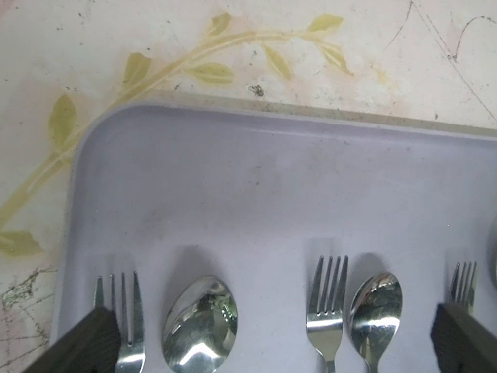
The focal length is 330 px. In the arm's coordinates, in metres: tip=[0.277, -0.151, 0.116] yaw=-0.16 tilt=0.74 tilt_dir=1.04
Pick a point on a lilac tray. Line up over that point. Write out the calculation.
Lilac tray: at (230, 194)
Going straight down, the gripper lands at: (222, 271)
Gap right in the image ≈ 0.004 m
Gap up in the image ≈ 0.040 m
Image right, in the arm's axes = (cos(yaw), sin(yaw)) = (cos(-0.16), sin(-0.16)) = (0.987, -0.159)
Image up, in the arm's axes = (-sin(yaw), cos(yaw)) = (0.159, 0.987)
Move = gap right · image right + gap up · image up = 0.004 · (0.987, -0.159) + 0.040 · (0.159, 0.987) = (0.010, 0.039) m
Goal = tip + move = (0.277, -0.151) + (0.010, 0.039) = (0.287, -0.112) m
Length of the move = √(0.010² + 0.039²) = 0.040 m
Already lined up (within 0.02 m)? 0.040 ≥ 0.02, so no
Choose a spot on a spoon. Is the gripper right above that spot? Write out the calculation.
Spoon: at (201, 328)
Going straight down, the gripper lands at: (222, 271)
Gap right in the image ≈ -0.013 m
Gap up in the image ≈ -0.021 m
Image right, in the arm's axes = (cos(yaw), sin(yaw)) = (cos(-0.16), sin(-0.16)) = (0.987, -0.159)
Image up, in the arm's axes = (-sin(yaw), cos(yaw)) = (0.159, 0.987)
Move = gap right · image right + gap up · image up = -0.013 · (0.987, -0.159) + (-0.021) · (0.159, 0.987) = (-0.016, -0.019) m
Goal = tip + move = (0.277, -0.151) + (-0.016, -0.019) = (0.261, -0.170) m
Length of the move = √((-0.016)² + (-0.019)²) = 0.025 m
Lined up (within 0.02 m)? 0.025 ≥ 0.02, so no
